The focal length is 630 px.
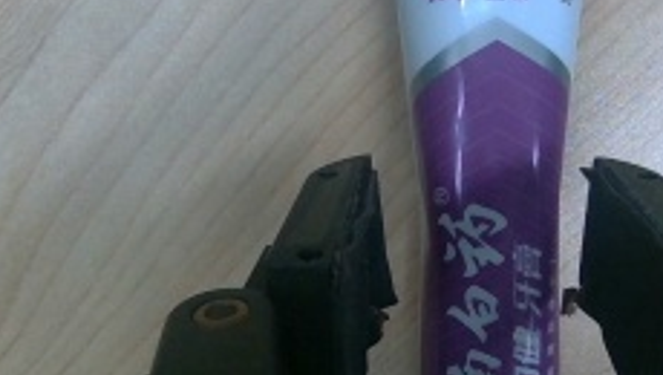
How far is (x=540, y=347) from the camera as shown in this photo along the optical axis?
11.2 cm

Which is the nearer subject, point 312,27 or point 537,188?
point 537,188

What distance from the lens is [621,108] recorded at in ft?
0.424

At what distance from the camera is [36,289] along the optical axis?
155mm

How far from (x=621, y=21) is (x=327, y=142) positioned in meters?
0.069

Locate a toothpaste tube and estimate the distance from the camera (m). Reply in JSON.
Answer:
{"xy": [491, 160], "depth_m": 0.112}

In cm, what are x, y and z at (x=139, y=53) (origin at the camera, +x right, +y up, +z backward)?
(-4.1, 2.9, -14.5)

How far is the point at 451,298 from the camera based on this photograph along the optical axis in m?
0.114

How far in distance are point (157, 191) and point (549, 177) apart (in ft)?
0.284

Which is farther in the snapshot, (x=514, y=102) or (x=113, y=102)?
(x=113, y=102)

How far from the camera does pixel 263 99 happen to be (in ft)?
0.465

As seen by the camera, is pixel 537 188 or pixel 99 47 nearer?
pixel 537 188

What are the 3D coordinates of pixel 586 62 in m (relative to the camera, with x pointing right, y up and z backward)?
(0.055, 0.027, -0.130)

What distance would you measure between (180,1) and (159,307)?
69mm

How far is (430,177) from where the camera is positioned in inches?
4.62

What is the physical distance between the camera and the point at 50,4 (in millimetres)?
147

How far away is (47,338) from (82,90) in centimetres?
5.8

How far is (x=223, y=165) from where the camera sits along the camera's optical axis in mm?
145
